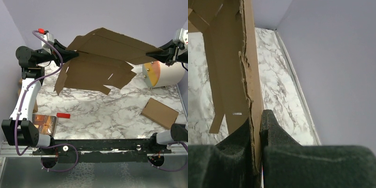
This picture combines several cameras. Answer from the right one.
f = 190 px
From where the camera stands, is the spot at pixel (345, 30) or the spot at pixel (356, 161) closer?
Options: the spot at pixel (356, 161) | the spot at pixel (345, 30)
the spot at pixel (356, 161)
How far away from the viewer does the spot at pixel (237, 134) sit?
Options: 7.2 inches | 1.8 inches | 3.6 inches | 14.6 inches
3.6 inches
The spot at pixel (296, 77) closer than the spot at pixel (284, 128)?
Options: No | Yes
No
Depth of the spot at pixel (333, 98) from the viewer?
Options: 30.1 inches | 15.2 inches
30.1 inches
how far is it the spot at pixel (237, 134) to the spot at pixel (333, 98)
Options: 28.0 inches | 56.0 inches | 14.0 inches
28.0 inches
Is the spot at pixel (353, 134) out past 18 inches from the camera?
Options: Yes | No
Yes
